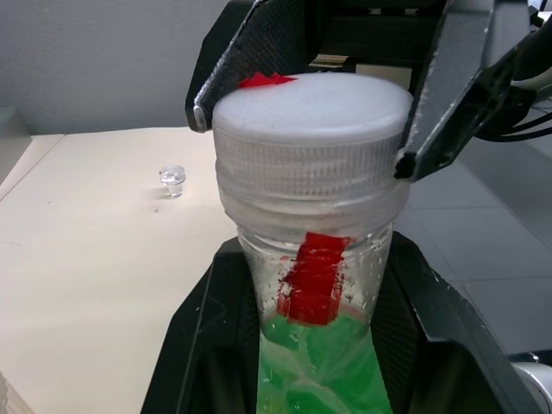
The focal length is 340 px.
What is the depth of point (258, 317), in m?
0.072
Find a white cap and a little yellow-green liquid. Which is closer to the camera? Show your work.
White cap: at (280, 183), depth ~ 5.4 cm
Little yellow-green liquid: at (319, 370), depth ~ 7.9 cm
Compare the depths: 5.4 < 7.9
Closer to the camera: white cap
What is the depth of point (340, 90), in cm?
6.3
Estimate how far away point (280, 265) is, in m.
0.062
